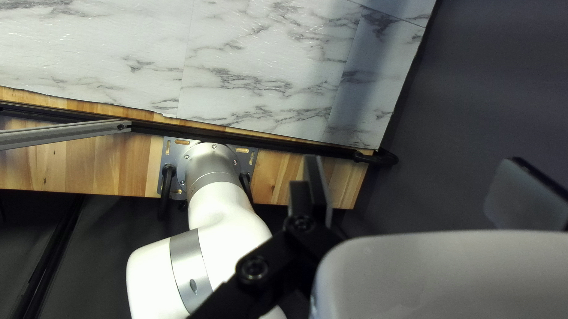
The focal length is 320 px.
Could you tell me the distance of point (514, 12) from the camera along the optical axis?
0.54 metres

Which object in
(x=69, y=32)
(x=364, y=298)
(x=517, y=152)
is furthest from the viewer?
(x=517, y=152)

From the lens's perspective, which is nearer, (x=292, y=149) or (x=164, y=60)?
(x=164, y=60)

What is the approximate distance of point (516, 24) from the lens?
1.754ft

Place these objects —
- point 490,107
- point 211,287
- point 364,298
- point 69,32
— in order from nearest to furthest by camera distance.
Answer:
point 364,298
point 211,287
point 69,32
point 490,107

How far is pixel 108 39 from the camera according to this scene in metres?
0.49

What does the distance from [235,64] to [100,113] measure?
0.817 feet

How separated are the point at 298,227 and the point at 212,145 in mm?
510

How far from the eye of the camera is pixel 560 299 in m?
0.07

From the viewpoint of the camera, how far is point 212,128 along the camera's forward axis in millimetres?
609

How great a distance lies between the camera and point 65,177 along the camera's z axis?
56.0 cm

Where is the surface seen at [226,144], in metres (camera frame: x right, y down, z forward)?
(-0.112, -0.029, 0.613)

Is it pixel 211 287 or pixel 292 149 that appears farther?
pixel 292 149

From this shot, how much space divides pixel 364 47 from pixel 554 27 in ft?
0.95

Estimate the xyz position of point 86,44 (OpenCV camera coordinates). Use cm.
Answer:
(-30.9, -18.1, 48.6)

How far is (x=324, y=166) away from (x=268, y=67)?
0.848 ft

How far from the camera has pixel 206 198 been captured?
448 mm

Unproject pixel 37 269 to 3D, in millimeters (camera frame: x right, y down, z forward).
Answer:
(-575, 258, 716)

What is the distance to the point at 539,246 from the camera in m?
0.08

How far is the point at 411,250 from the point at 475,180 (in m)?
0.58

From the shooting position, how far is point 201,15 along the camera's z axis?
52.3cm

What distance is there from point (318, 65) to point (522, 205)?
21.00 inches

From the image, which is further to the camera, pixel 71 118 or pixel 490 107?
pixel 490 107
